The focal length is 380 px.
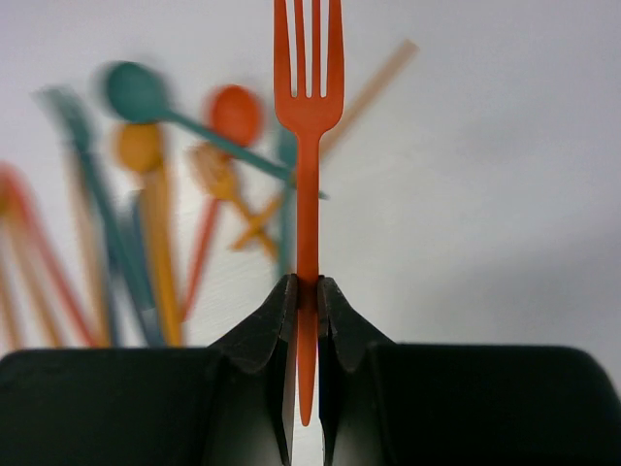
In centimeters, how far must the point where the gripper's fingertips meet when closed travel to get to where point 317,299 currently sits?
2.0

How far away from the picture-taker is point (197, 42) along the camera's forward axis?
10.13 inches

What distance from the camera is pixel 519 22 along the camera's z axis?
0.770 feet

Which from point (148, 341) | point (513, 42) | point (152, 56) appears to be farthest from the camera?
point (148, 341)

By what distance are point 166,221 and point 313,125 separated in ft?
0.598

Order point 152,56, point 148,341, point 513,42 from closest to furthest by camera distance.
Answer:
point 513,42
point 152,56
point 148,341

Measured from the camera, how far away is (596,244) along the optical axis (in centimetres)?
24.2

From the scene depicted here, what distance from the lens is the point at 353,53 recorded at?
247mm

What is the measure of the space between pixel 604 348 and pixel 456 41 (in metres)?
0.221

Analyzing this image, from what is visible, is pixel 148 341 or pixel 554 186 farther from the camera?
pixel 148 341

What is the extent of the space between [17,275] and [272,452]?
0.999 feet

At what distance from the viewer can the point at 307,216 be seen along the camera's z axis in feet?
0.430

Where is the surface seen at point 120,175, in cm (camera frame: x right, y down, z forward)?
(-13.4, -4.0, 27.3)

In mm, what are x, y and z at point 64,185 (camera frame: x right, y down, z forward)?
(-178, -33, 278)

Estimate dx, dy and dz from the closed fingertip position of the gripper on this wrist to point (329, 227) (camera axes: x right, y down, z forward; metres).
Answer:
(0.015, -0.023, 0.111)

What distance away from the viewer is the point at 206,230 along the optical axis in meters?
0.270

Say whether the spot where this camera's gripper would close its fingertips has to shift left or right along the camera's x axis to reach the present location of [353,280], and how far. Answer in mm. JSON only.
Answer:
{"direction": "right", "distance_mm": 32}

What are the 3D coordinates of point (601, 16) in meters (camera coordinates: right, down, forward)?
(0.178, -0.130, 0.230)

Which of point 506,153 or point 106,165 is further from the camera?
point 106,165

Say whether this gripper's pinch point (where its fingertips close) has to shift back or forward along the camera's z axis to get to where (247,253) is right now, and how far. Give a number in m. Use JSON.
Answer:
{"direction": "forward", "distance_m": 0.119}

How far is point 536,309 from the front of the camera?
0.250m

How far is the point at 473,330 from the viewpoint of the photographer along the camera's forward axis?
0.256 meters

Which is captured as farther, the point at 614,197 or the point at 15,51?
the point at 15,51

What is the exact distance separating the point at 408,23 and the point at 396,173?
95 millimetres

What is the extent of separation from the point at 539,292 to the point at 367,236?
119 millimetres

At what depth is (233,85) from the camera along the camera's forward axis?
257mm

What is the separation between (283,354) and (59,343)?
0.902ft
